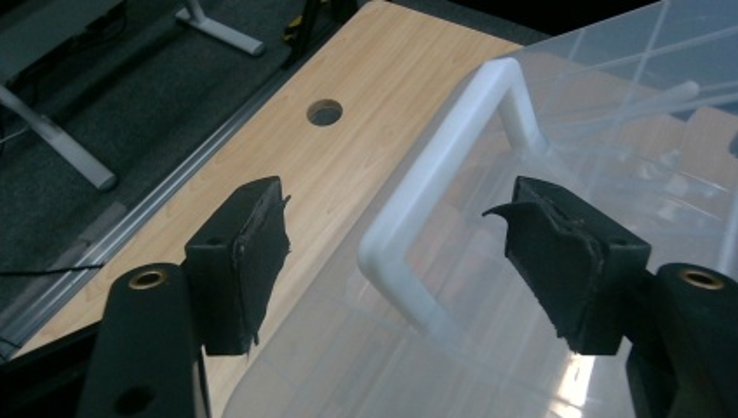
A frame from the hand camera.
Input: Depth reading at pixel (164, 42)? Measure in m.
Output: About 1.66 m
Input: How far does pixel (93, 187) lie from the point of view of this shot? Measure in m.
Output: About 1.32 m
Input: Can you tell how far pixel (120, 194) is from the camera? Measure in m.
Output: About 1.30 m
